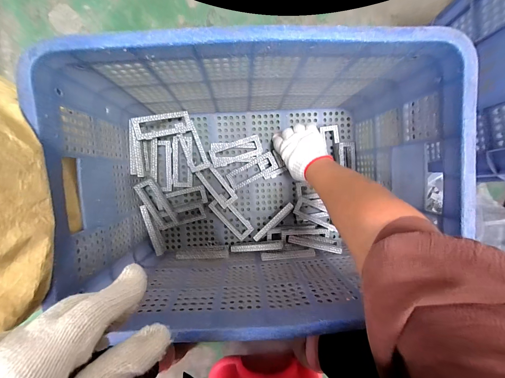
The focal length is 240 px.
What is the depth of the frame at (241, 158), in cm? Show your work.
Edge pixels: (209, 156), (261, 145)
Physical size ≈ 11.7 cm
Size in the image = √((261 - 209)² + (156 - 145)²) = 53 px
Distance from the camera = focal length × physical size / size in the image = 240 × 11.7 / 53 = 53.0 cm
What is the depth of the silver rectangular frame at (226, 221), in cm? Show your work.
Edge pixels: (213, 199), (248, 236)
Physical size ≈ 11.6 cm
Size in the image = √((248 - 213)² + (236 - 199)²) = 51 px
Distance from the camera = focal length × physical size / size in the image = 240 × 11.6 / 51 = 54.6 cm
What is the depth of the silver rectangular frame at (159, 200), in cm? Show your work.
Edge pixels: (142, 181), (171, 227)
Physical size ≈ 11.8 cm
Size in the image = √((171 - 142)² + (227 - 181)²) = 54 px
Distance from the camera = focal length × physical size / size in the image = 240 × 11.8 / 54 = 52.4 cm
